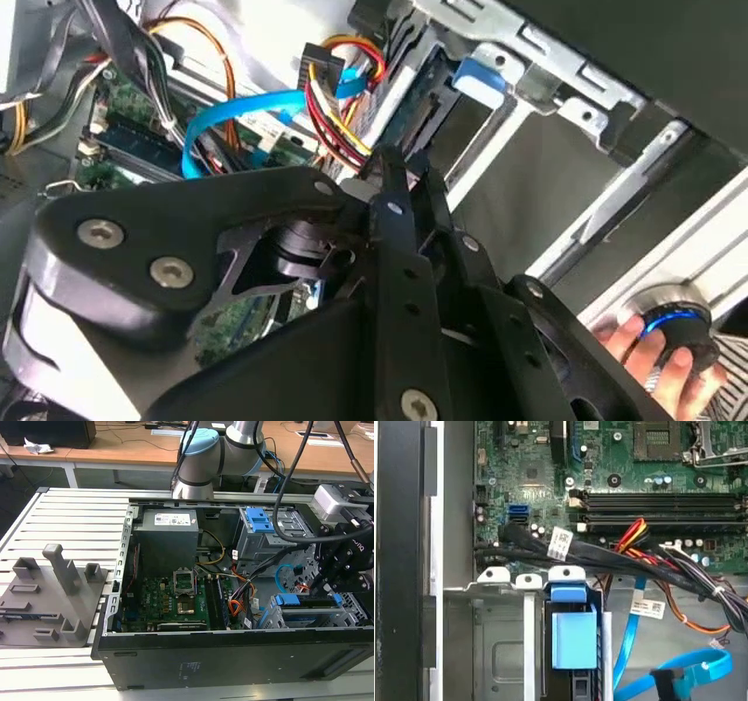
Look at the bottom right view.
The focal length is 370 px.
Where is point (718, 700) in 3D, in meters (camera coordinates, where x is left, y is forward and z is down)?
(-0.141, 0.317, 0.125)

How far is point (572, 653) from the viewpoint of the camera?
6.69 inches

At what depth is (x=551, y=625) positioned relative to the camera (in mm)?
175

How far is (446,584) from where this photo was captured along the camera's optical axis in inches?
6.84

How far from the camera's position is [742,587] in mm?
318

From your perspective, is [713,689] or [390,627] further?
[713,689]

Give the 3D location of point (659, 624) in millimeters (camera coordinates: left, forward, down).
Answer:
(-88, 326, 57)

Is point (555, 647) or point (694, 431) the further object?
point (694, 431)

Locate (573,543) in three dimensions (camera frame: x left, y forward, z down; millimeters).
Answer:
(-9, 246, -12)

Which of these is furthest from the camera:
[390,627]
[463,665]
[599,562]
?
[463,665]

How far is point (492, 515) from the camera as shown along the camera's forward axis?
1.053ft

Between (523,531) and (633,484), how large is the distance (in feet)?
0.393

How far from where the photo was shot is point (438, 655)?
0.161 m

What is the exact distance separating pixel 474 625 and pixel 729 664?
0.713ft

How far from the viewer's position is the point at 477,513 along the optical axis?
0.313 meters

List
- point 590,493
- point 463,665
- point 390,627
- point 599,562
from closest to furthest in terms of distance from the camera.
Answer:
1. point 390,627
2. point 599,562
3. point 463,665
4. point 590,493

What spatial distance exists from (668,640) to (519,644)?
0.134 metres

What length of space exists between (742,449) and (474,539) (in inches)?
9.31

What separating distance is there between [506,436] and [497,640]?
0.178 m

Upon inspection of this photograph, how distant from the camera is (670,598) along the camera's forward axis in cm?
29.0

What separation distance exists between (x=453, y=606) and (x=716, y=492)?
0.784ft

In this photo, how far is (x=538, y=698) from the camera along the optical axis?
173 millimetres

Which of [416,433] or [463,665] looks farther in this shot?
[463,665]
